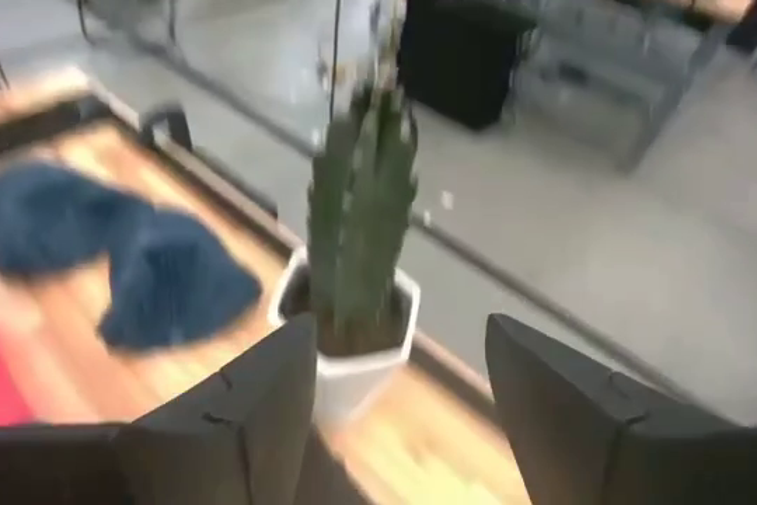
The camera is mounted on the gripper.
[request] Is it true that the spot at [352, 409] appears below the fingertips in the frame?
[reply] yes
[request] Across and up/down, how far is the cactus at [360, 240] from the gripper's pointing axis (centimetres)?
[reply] left 1.2, down 4.1
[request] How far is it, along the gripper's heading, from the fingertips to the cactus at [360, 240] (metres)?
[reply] 0.187
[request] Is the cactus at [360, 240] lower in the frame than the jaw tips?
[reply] no
